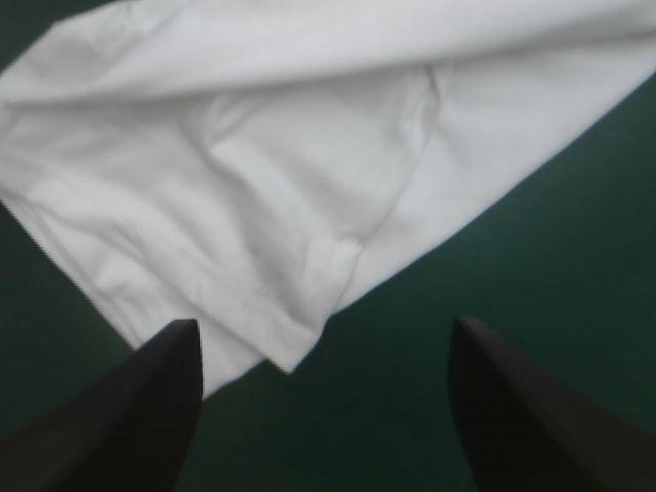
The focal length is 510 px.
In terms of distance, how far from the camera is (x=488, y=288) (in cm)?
23.0

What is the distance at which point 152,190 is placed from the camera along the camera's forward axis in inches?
9.10

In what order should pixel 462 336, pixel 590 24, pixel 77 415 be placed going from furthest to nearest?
pixel 590 24 → pixel 462 336 → pixel 77 415

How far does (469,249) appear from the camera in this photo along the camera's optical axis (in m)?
0.23

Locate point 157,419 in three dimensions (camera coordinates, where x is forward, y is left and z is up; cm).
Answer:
(9.2, 3.0, -3.6)

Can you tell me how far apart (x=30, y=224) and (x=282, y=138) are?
12.2 centimetres

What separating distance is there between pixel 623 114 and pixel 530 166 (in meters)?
0.04

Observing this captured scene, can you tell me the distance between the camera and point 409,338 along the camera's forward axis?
9.22 inches

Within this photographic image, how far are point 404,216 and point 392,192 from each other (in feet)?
0.04

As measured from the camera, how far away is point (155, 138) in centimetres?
22.9

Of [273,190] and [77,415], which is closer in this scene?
[77,415]

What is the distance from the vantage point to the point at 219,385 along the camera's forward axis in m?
0.23

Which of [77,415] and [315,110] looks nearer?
[77,415]

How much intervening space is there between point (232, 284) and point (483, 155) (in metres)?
0.13

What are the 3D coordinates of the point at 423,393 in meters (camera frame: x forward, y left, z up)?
(0.236, -0.046, -0.080)

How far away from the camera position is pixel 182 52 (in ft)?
0.74

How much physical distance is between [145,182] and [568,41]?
19.5 centimetres

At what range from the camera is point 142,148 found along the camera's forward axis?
0.754ft

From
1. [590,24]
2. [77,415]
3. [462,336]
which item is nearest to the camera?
[77,415]

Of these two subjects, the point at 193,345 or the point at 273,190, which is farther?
the point at 273,190

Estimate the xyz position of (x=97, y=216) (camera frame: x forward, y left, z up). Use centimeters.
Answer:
(23.1, 10.2, 0.2)

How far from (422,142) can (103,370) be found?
0.601 feet

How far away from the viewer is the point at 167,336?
10.4 cm
